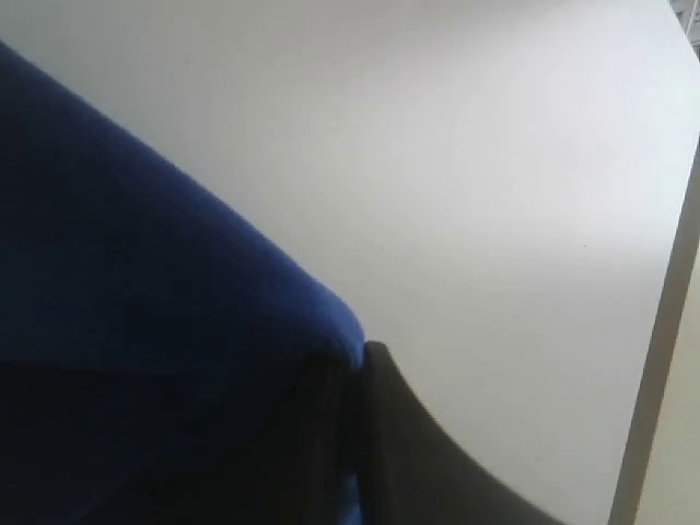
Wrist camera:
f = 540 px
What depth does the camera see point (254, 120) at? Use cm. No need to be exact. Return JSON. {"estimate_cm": 21}
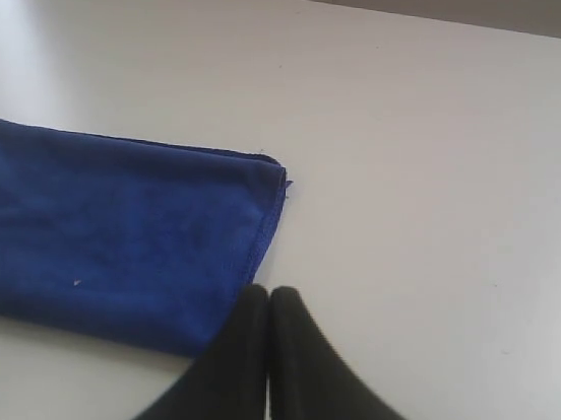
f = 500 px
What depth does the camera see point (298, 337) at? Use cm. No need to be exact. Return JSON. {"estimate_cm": 9}
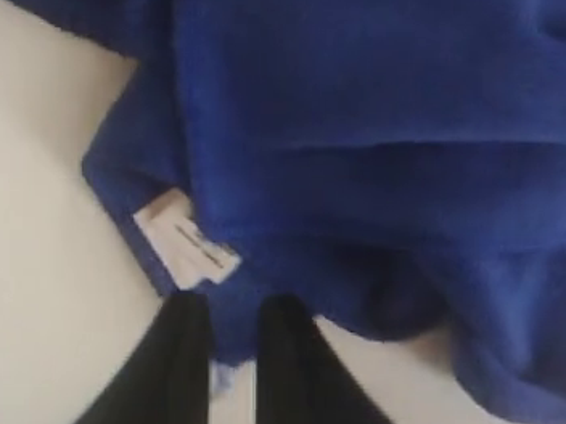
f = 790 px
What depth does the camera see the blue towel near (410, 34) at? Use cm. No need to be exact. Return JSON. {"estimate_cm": 16}
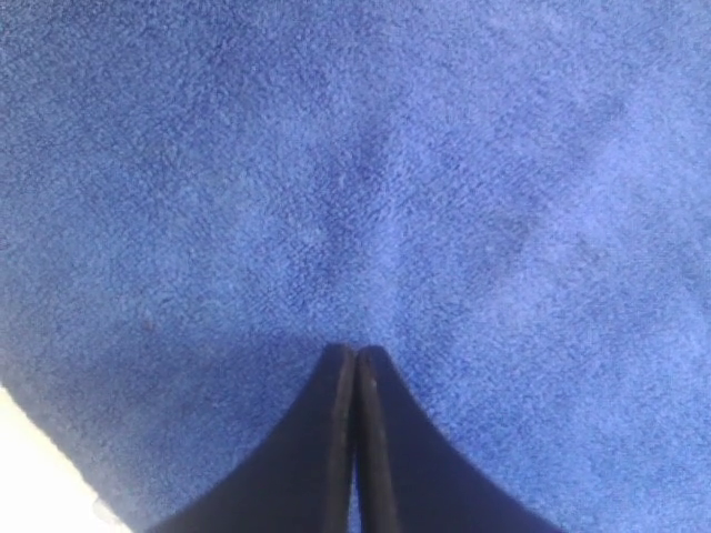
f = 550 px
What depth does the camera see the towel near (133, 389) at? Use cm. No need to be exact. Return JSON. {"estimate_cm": 12}
